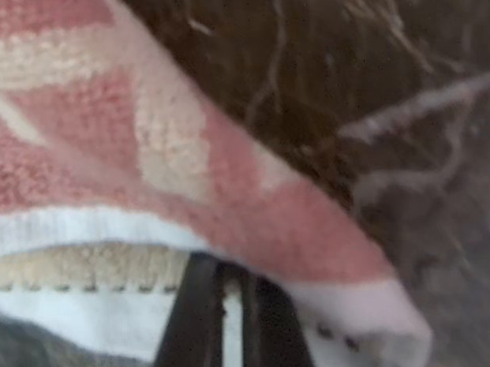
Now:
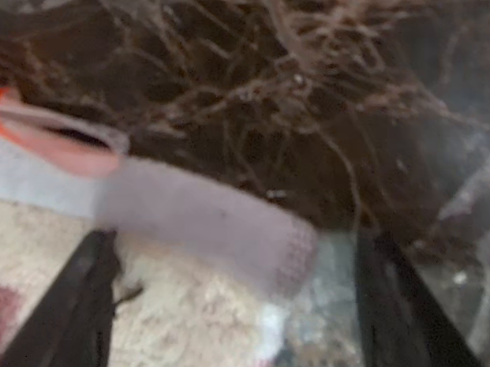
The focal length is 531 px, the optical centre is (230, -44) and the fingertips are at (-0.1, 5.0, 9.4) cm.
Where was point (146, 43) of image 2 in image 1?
out of view
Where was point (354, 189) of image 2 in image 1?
[275, 61]
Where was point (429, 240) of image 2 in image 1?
[317, 151]
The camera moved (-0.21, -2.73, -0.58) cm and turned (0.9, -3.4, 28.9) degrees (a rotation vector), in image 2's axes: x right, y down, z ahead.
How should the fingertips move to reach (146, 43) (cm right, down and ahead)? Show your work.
In image 1: out of view, so can't triangulate
Estimated depth ~ 8.9 cm
Right of the camera = (x - centre x) * depth / focal length = (146 - 230) * 8.9 / 531 = -1.4 cm
Down from the camera = (y - centre y) * depth / focal length = (43 - (-44)) * 8.9 / 531 = 1.5 cm
From the fingertips = (right, down, depth) - fingertips = (-1.4, 1.5, 8.9) - (-0.1, 5.0, 9.4) = (-1.3, -3.5, -0.5) cm
Would closing now pinch that exact spot? no
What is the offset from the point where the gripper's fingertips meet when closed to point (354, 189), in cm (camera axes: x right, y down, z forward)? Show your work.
In image 1: (275, 61)
Lens distortion: small
With the camera's turn undone = (275, 61) rotated by (-0.9, 3.4, -28.9) degrees = (354, 27)
Shift in y = 27 - 189 = -162 px
Pixels from centre = 27 - (-44) = 71 px
Depth = (focal length * move down - pixels from centre * move ahead) / shift = (531 * (-2.73) - 71 * (-0.58)) / (-162) = (-1449.63 - (-41.18)) / (-162) = -1408.45 / (-162) = 8.7 cm
Right of the camera ~ 2.0 cm
Down from the camera ~ 3.6 cm
From the fingertips = (right, down, depth) - fingertips = (2.0, 3.6, 8.7) - (-0.1, 5.0, 9.4) = (2.1, -1.4, -0.7) cm
Would closing now pinch that exact spot? maybe
